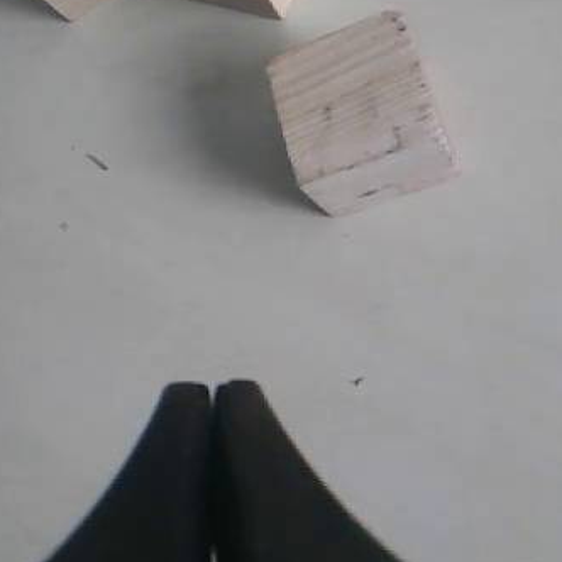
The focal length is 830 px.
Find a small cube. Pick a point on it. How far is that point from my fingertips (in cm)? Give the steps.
Where the fingertips would meet: at (213, 447), depth ≈ 12.0 cm
Small cube: at (364, 136), depth ≈ 27.9 cm
Forward = object depth - fingertip depth = 27.9 - 12.0 = 15.9 cm
Right of the fingertips ≈ 5.3 cm
Down from the fingertips ≈ -5.9 cm
Total distance = sqrt(forward^2 + right^2 + down^2) = sqrt(15.9^2 + 5.3^2 + (-5.9)^2) = 17.8 cm
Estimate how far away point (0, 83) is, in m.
0.416
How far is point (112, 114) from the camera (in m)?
0.384
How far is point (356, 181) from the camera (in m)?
0.293
